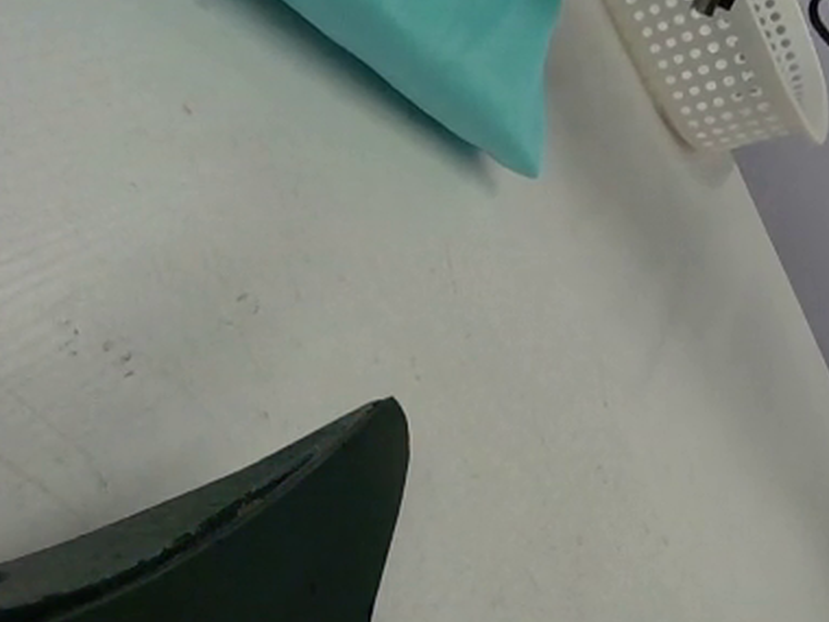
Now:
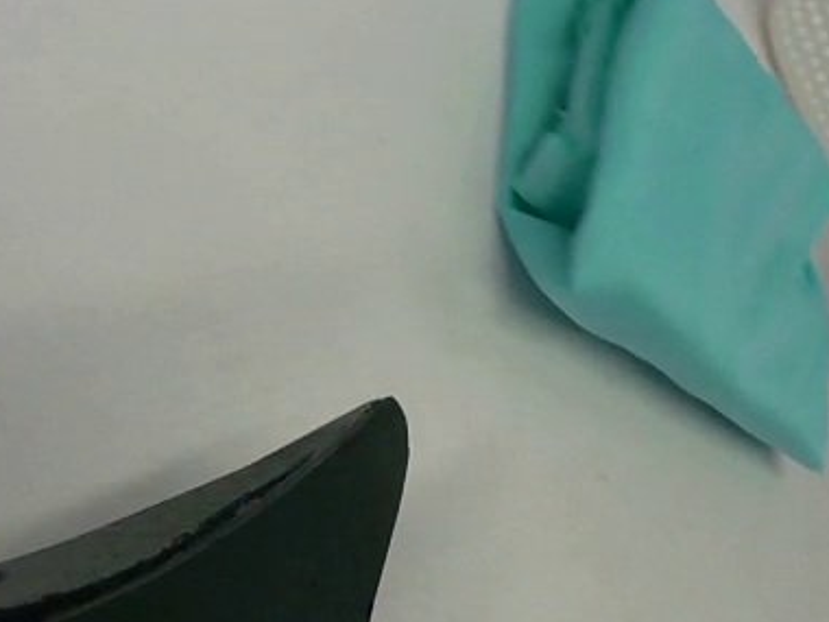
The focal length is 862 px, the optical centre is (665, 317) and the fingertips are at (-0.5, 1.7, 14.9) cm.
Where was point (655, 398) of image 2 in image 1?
[278, 40]
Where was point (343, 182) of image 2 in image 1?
out of view
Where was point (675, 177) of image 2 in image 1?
out of view
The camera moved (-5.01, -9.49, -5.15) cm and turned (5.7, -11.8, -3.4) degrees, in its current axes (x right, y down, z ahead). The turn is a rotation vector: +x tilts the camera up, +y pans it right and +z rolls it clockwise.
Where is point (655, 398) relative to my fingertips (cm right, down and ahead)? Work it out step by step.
Match in image 1: (278, 40)
Lens distortion: small
Without the rotation = (278, 40) rotated by (-5.7, 11.8, 3.4) degrees = (496, 131)
Disparity in y = 131 - 398 = -267 px
Pixels from centre = 131 - 317 = -186 px
Depth = (focal length * move down - pixels from centre * move ahead) / disparity = (862 * (-9.49) - (-186) * (-5.15)) / (-267) = (-8180.38 - 957.9) / (-267) = -9138.28 / (-267) = 34.2 cm
Right of the camera = (x - centre x) * depth / focal length = (655 - 665) * 34.2 / 862 = -0.4 cm
Down from the camera = (y - centre y) * depth / focal length = (398 - 317) * 34.2 / 862 = 3.2 cm
From the fingertips = (right, down, depth) - fingertips = (-0.4, 3.2, 34.2) - (-0.5, 1.7, 14.9) = (0.1, 1.5, 19.3) cm
Would the fingertips close on that exact spot? no
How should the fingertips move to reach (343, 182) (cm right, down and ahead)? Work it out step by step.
Match in image 1: out of view, so can't triangulate
Depth by eye: about 24.2 cm
Right of the camera = (x - centre x) * depth / focal length = (343 - 665) * 24.2 / 862 = -9.0 cm
Down from the camera = (y - centre y) * depth / focal length = (182 - 317) * 24.2 / 862 = -3.8 cm
From the fingertips = (right, down, depth) - fingertips = (-9.0, -3.8, 24.2) - (-0.5, 1.7, 14.9) = (-8.5, -5.5, 9.3) cm
Would the fingertips close on that exact spot? no
